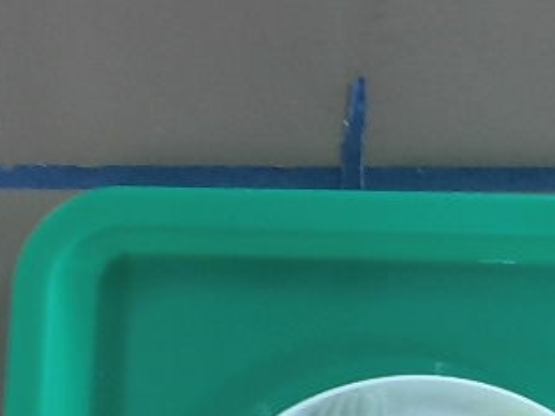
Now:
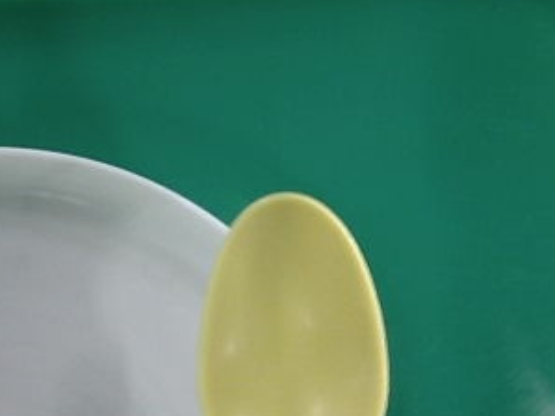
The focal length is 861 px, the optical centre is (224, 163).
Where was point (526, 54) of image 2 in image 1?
out of view
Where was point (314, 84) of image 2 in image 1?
out of view
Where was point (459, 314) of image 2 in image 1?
out of view
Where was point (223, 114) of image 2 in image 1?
out of view
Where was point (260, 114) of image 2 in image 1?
out of view
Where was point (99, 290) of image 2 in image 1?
out of view
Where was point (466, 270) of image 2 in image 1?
out of view
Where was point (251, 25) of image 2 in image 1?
out of view
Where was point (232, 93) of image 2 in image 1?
out of view
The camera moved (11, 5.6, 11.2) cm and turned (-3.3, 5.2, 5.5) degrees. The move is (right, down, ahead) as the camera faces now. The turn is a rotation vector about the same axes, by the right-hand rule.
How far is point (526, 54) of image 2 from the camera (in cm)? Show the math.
In image 1: out of view, so can't triangulate
Estimated depth ≈ 23.6 cm
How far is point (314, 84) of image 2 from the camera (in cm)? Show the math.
In image 1: out of view, so can't triangulate
Estimated depth ≈ 23.2 cm
